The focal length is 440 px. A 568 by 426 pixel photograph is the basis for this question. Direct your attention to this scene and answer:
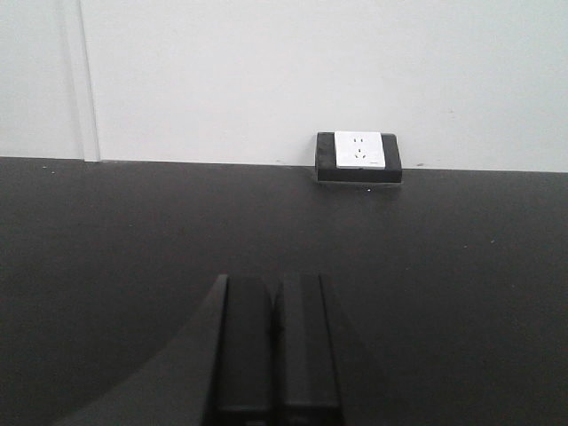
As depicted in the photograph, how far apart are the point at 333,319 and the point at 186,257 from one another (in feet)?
1.40

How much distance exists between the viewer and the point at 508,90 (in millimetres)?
788

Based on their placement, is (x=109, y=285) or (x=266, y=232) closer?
(x=109, y=285)

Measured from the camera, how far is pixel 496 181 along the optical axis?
788 millimetres

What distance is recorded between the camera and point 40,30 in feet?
2.50

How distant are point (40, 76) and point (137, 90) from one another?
0.17 metres

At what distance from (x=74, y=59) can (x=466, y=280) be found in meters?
0.71

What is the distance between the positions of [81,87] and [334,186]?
485 mm

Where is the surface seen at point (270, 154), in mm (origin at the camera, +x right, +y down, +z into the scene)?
(-14, -77, 846)

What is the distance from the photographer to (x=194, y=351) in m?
0.08

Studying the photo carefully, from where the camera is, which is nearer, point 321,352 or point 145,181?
point 321,352

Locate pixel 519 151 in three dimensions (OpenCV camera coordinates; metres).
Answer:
(0.450, -0.081, 0.831)

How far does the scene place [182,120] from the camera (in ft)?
2.70

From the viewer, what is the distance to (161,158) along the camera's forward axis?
2.797 ft

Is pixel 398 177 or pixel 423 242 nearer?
pixel 423 242

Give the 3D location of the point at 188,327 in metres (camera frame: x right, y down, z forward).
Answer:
(-0.019, 0.028, 0.094)

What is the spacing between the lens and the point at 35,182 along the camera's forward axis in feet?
2.38

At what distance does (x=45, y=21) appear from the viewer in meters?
0.76

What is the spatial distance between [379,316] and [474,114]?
0.54m

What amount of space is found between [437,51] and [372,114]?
151 millimetres

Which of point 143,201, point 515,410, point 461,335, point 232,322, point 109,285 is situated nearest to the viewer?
point 232,322

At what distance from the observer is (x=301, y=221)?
0.61 meters

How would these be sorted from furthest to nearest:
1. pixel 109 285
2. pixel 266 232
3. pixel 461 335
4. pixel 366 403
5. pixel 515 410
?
1. pixel 266 232
2. pixel 109 285
3. pixel 461 335
4. pixel 515 410
5. pixel 366 403
